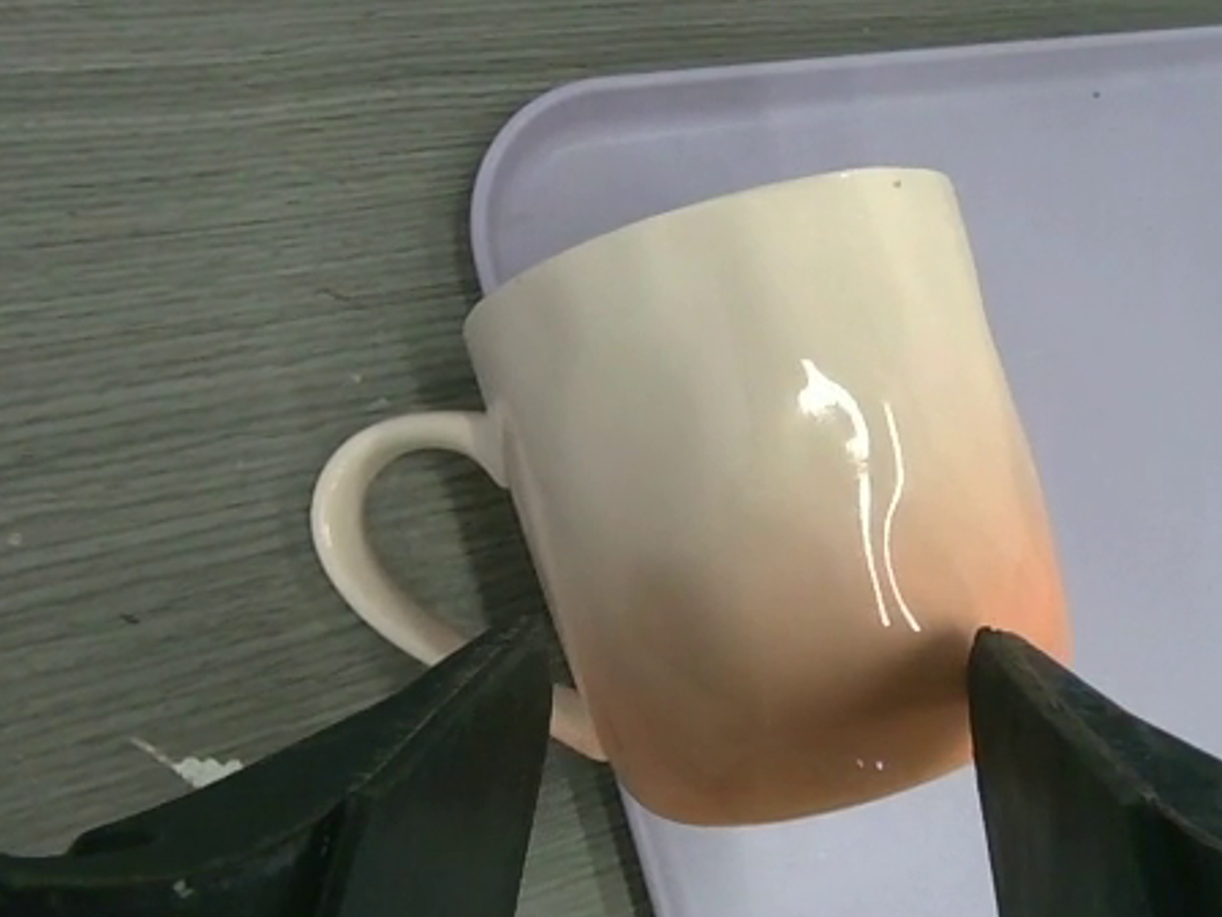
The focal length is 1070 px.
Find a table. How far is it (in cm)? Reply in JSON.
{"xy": [172, 140], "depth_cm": 19.9}
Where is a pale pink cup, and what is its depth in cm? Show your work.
Location: (744, 466)
Edges: (596, 239), (768, 821)
Span in the image = √((768 - 596)² + (821 - 239)²) = 607 px
Physical span ≈ 8.5 cm
Distance from the camera = focal length · physical span / span in the image = 1070 · 8.5 / 607 = 15.0 cm
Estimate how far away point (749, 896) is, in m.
0.226
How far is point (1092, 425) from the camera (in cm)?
27.2
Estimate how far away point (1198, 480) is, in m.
0.284
